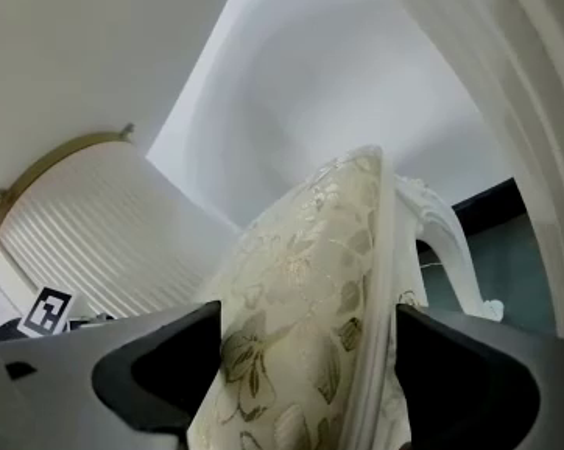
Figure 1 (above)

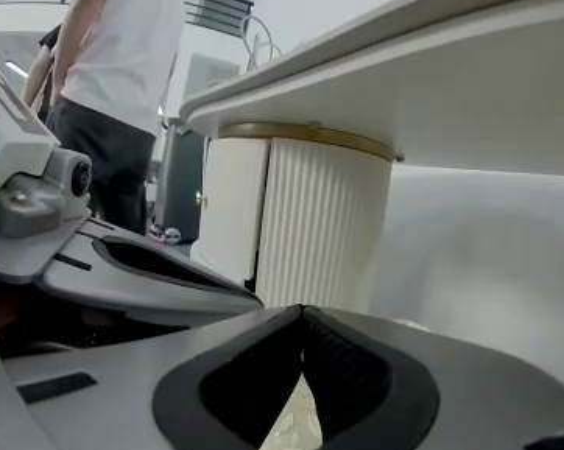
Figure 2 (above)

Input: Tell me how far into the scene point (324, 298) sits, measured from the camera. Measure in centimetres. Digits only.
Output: 39.1
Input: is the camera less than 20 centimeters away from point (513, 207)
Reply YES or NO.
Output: NO.
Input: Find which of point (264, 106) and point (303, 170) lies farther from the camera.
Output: point (303, 170)
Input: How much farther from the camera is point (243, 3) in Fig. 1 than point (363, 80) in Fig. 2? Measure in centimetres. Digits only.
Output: 18.4
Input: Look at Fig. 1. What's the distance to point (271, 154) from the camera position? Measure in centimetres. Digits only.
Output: 58.2
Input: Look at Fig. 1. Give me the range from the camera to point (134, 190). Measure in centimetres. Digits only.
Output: 33.6
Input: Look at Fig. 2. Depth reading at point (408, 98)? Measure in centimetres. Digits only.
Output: 16.2
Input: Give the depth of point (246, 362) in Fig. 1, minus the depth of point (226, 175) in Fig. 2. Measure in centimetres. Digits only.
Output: -28.1
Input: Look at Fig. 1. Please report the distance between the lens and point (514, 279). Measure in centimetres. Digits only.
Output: 30.4
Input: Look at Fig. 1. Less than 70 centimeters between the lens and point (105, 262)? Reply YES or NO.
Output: YES.
